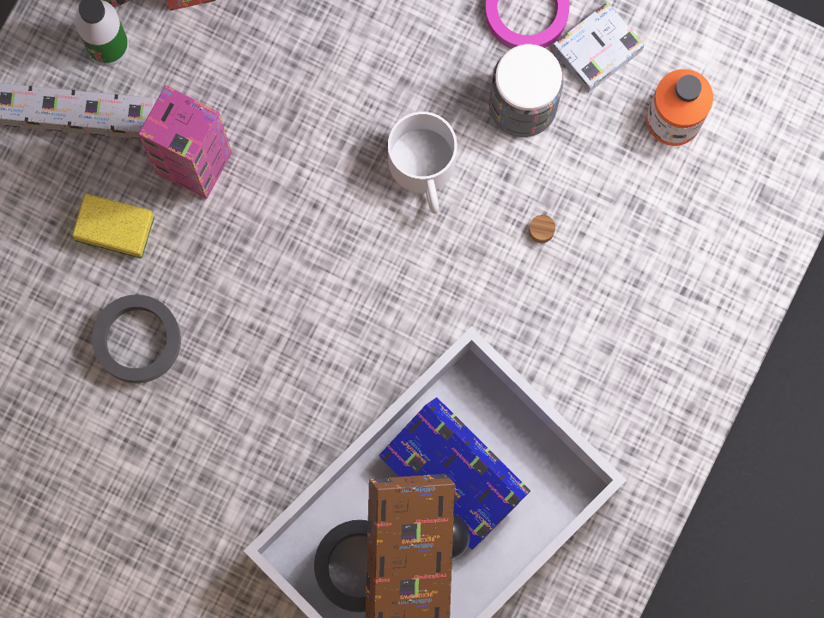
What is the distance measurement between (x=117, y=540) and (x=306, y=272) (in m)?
0.401

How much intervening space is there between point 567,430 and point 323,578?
339mm

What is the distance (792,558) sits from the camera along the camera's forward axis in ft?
12.034

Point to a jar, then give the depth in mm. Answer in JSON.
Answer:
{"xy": [525, 90], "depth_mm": 2687}

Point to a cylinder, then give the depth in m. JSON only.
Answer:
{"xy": [542, 228], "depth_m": 2.778}

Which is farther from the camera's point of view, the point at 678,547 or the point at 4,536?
the point at 678,547

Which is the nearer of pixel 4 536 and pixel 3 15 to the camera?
pixel 4 536

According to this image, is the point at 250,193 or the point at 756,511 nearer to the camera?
the point at 250,193

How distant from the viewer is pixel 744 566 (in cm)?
366.5

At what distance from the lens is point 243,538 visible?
8.963ft

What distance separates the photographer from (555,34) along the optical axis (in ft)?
9.238

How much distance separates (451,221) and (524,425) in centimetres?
27.0

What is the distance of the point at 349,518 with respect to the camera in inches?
107.62

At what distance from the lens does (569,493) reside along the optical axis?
8.989 ft

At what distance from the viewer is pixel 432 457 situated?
268.8cm

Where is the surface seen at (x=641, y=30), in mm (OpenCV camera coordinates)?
(289, -351, 2842)

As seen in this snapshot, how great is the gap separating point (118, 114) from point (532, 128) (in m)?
0.511

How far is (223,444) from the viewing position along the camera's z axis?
2751mm

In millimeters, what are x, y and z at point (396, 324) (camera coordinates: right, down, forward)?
(-18, 18, 2777)
